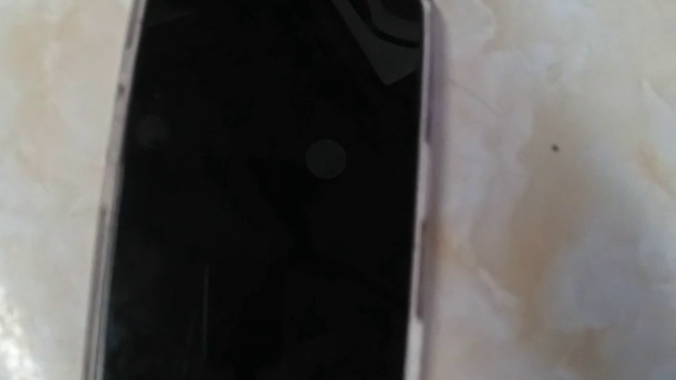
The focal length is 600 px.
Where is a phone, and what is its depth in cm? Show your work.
Pixel: (255, 349)
Endpoints: (100, 214), (422, 241)
Apparent size = √((422 − 100)² + (241 − 214)²) = 323 px
Actual size ≈ 7.7 cm
Depth = focal length × actual size ÷ apparent size = 600 × 7.7 ÷ 323 = 14.3 cm
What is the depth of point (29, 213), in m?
0.142
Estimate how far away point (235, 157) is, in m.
0.140
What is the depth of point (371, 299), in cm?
13.8
